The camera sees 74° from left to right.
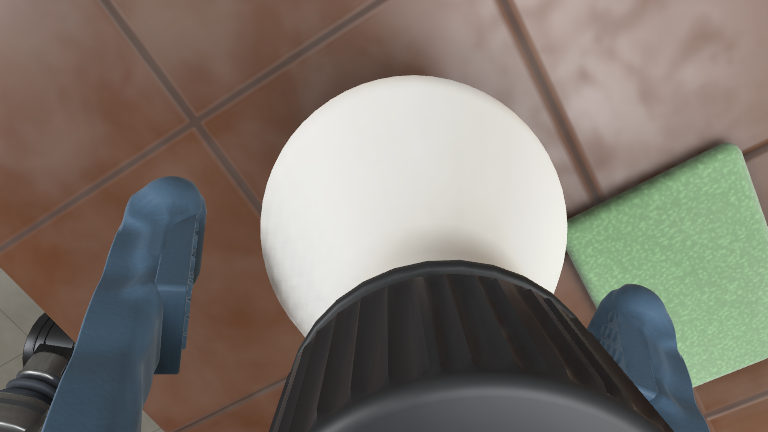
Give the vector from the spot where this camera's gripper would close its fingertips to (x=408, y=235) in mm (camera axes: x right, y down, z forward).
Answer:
(-1, -13, -67)

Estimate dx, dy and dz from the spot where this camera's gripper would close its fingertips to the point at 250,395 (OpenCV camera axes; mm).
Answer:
(-86, 94, 179)

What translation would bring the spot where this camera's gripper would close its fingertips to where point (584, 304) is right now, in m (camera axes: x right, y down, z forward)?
(0.105, 0.033, 0.148)

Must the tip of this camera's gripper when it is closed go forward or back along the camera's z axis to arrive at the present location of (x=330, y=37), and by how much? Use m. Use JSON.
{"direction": "forward", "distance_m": 0.096}

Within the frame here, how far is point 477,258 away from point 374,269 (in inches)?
0.50

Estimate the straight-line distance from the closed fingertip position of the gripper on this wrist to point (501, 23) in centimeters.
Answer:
14.4

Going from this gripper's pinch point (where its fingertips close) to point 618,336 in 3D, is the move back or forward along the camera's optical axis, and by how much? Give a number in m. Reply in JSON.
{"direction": "back", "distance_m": 0.019}

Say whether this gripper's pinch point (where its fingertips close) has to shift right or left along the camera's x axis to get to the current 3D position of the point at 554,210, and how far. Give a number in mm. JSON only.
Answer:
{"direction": "right", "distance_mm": 28}

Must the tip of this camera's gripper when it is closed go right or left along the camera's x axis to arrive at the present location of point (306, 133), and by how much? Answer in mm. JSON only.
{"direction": "left", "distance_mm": 21}

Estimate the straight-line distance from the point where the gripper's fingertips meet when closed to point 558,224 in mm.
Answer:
48

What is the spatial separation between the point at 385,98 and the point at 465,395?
0.260 feet

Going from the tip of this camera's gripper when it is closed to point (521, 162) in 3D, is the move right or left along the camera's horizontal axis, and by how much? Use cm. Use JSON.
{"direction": "right", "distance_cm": 2.1}

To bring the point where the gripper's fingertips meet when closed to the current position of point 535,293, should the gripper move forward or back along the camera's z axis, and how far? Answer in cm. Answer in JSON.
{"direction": "back", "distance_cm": 8.9}

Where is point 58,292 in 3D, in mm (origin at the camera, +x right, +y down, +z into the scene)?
(-182, 43, 288)

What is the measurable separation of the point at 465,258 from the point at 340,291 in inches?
0.69

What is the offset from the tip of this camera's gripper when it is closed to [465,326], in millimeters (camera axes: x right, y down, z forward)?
(1, -8, -98)

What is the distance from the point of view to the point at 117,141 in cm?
25.3

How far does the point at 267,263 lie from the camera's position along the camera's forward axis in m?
0.111

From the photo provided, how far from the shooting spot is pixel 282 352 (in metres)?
0.301

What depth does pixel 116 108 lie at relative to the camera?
0.808 feet
